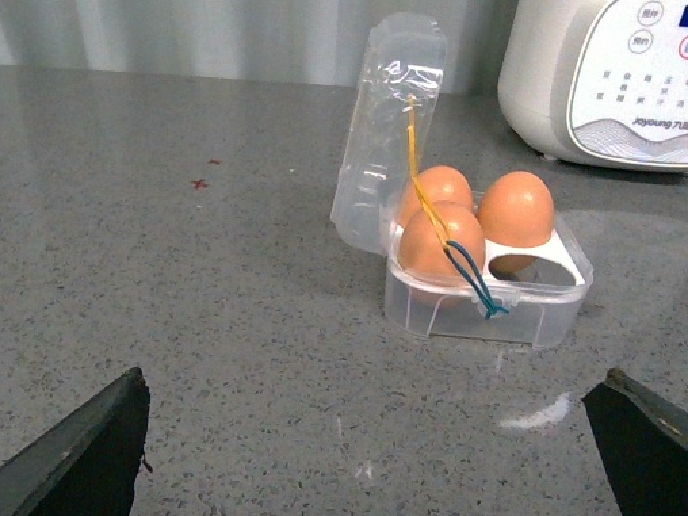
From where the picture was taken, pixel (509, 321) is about 26 centimeters away.
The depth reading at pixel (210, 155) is 47 centimeters.
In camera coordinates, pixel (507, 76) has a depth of 54 centimeters.
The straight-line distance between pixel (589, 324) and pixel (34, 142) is 47 centimeters.
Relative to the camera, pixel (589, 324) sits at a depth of 29 centimeters.
